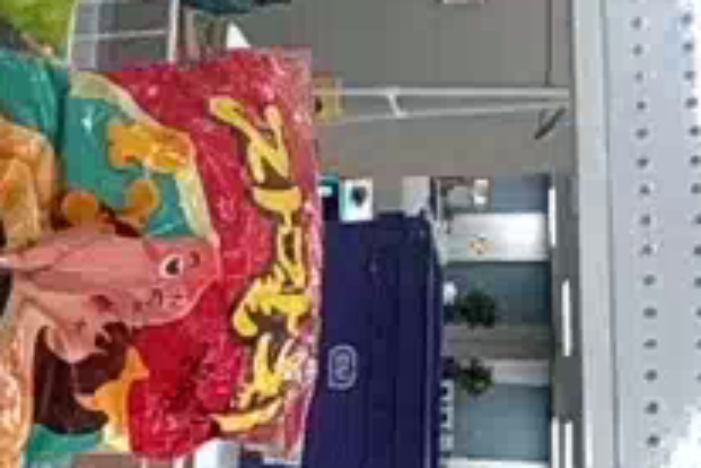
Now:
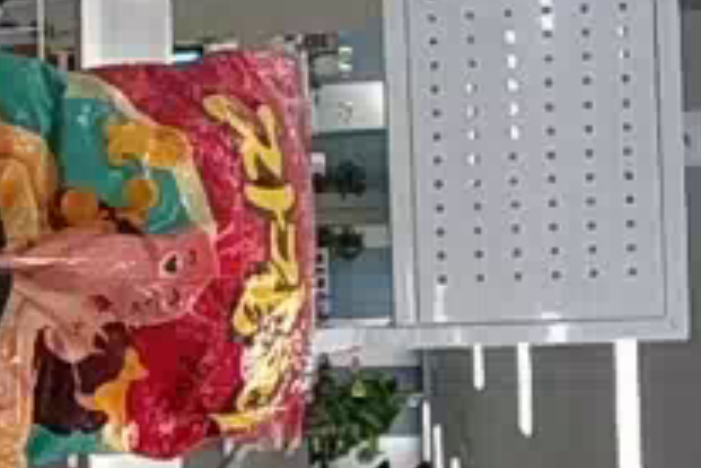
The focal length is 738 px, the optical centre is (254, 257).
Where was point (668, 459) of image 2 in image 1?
out of view
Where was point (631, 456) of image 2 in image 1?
out of view
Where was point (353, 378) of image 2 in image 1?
out of view
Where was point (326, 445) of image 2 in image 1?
out of view
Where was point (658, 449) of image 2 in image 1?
out of view
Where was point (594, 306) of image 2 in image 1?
out of view
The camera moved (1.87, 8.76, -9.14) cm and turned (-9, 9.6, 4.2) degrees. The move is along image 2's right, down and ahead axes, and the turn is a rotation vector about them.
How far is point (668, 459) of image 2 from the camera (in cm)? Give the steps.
Match in image 1: out of view, so can't triangulate
Estimated depth ≈ 335.5 cm
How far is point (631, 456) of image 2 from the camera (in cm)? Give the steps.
Match in image 1: out of view, so can't triangulate
Estimated depth ≈ 369.3 cm
